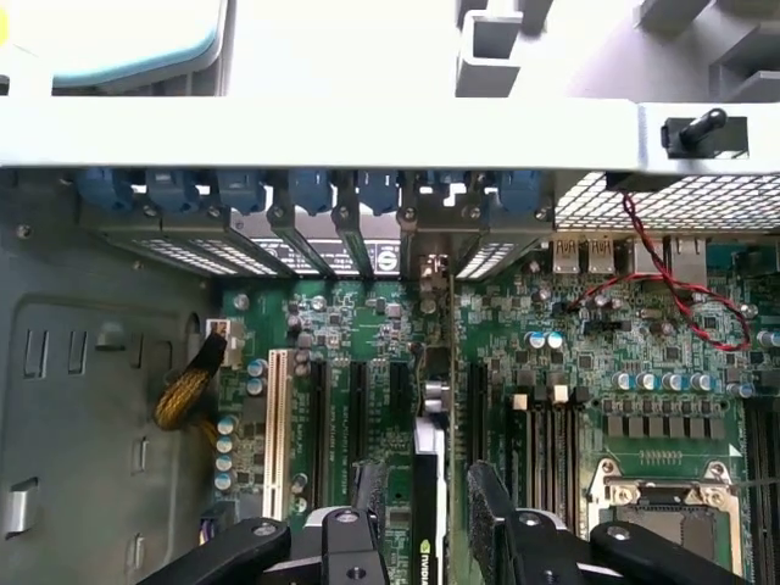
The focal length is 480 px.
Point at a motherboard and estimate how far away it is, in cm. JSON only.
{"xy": [605, 414], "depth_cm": 24.9}
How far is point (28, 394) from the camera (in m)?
0.134
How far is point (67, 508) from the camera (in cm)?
15.0
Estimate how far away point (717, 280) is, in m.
0.255
